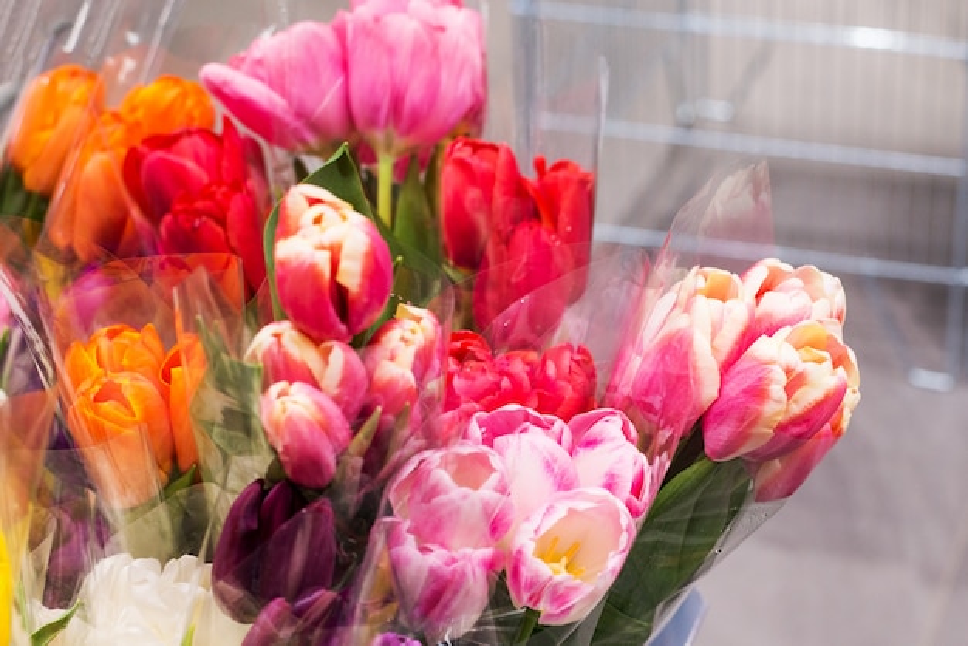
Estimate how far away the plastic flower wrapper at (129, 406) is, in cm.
113.6
